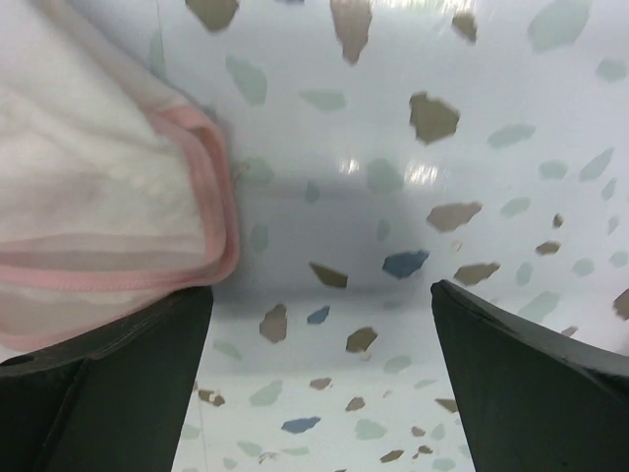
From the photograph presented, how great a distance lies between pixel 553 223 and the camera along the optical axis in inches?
6.11

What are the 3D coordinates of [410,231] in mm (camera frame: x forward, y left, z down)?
(150, -34, -4)

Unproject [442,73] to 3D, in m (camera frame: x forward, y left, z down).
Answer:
(0.124, -0.039, -0.054)

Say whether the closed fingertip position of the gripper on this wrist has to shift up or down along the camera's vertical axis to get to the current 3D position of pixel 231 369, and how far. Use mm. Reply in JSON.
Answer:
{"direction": "down", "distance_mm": 39}

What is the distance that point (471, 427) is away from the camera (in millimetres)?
111

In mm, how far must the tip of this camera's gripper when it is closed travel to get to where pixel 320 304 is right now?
15

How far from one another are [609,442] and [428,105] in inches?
4.06

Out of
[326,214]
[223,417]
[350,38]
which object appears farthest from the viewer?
[223,417]

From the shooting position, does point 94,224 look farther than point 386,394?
No

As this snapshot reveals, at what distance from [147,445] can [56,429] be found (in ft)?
0.127

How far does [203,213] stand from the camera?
130mm

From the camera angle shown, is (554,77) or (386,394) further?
(386,394)

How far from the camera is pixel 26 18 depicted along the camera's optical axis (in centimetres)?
10.0

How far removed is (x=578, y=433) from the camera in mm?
65

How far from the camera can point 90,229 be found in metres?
0.127

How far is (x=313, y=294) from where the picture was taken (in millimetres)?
159

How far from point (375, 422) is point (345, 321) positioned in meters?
0.072

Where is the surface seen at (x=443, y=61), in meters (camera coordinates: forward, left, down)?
(0.122, -0.039, -0.057)

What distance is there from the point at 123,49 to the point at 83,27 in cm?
1.1

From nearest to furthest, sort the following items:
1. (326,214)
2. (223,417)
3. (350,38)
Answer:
1. (350,38)
2. (326,214)
3. (223,417)

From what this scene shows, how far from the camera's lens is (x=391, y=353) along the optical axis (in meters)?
0.179

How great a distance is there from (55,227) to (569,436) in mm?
148

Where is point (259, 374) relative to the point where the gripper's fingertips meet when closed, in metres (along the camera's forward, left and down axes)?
(0.027, 0.027, 0.042)

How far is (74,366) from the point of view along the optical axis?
70mm

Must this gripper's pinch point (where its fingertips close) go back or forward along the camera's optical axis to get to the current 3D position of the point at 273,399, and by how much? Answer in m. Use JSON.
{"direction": "forward", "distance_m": 0.036}
